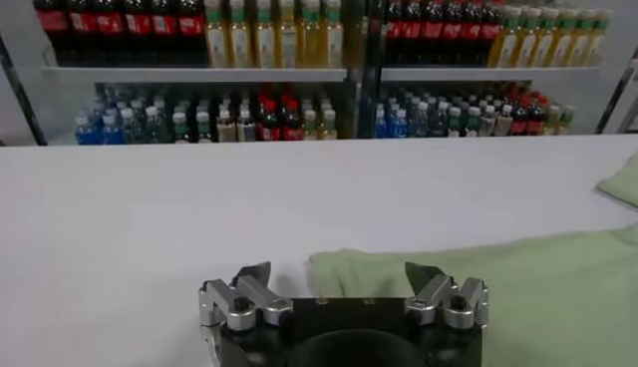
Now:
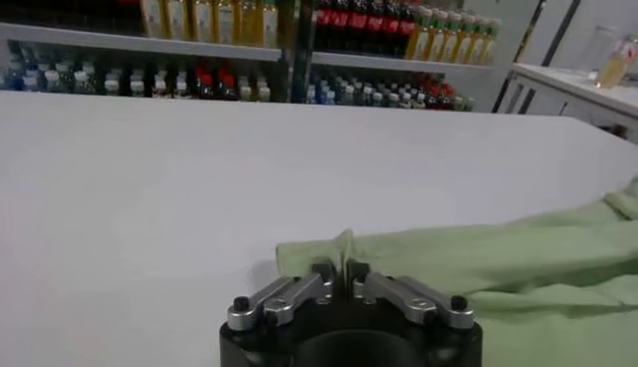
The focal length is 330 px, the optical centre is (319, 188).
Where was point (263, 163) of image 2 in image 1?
[346, 234]
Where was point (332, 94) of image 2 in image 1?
[403, 112]
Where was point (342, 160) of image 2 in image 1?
[454, 224]
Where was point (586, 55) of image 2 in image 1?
out of view
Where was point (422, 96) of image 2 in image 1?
[508, 108]
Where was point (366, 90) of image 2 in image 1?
[441, 105]
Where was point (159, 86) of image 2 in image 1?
[223, 115]
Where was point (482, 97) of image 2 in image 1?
[586, 102]
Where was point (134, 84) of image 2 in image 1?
[199, 115]
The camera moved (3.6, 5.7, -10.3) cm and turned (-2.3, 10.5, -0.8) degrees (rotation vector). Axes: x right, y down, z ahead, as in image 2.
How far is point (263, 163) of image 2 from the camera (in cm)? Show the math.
Same point in image 1: (346, 234)
Lens distortion: small
With the camera's turn undone = (346, 234) rotated by (2.3, -10.5, 0.8) degrees = (285, 221)
Shift in y = 221 - 163 = 58 px
Pixels from centre = 221 - 188 = 33 px
Depth = (focal length * move down - pixels from centre * move ahead) / shift = (330 * 5.7 - 33 * (-10.3)) / 58 = (1881 - (-339.9)) / 58 = 2220.9 / 58 = 38.3 cm
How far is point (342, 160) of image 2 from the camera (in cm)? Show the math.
Same point in image 1: (454, 224)
Lens distortion: small
With the camera's turn undone = (454, 224) rotated by (2.3, -10.5, 0.8) degrees = (387, 210)
Shift in y = 210 - 160 = 50 px
Pixels from centre = 210 - 188 = 22 px
Depth = (focal length * move down - pixels from centre * move ahead) / shift = (330 * 5.7 - 22 * (-10.3)) / 50 = (1881 - (-226.6)) / 50 = 2107.6 / 50 = 42.2 cm
